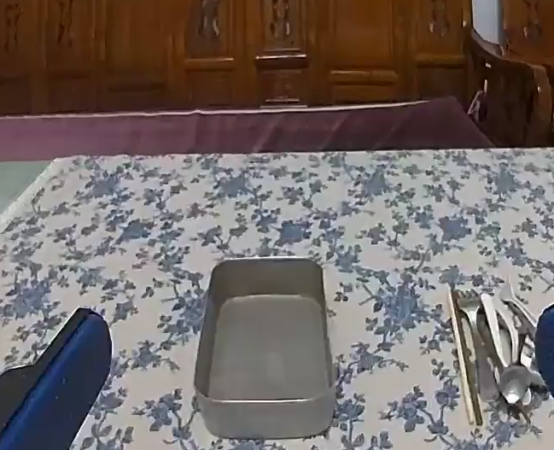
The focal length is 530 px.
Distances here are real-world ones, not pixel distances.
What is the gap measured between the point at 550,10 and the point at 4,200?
1624mm

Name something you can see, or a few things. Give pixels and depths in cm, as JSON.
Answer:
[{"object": "grey metal tray", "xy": [265, 423], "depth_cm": 43.3}, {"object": "carved wooden sofa", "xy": [188, 35], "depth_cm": 153.2}]

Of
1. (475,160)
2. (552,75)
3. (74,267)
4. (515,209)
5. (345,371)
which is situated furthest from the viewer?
(552,75)

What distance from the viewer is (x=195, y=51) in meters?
1.54

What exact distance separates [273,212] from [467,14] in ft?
3.57

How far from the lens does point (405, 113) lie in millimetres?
1450

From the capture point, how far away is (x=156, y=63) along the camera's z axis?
1.56m

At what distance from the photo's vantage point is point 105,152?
51.05 inches

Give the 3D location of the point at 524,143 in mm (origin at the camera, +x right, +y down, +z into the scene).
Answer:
(550, -172, 1067)

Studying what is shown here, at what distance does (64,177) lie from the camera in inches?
36.04

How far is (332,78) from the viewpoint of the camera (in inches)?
60.50

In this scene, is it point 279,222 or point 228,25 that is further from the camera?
point 228,25

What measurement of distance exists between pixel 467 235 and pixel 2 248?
68.6cm

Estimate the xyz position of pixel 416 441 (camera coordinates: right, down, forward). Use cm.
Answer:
(11.9, 19.7, 43.1)

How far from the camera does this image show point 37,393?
0.09 metres

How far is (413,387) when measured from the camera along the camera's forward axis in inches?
19.20

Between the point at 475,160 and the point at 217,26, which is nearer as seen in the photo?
the point at 475,160

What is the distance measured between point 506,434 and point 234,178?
0.61 metres
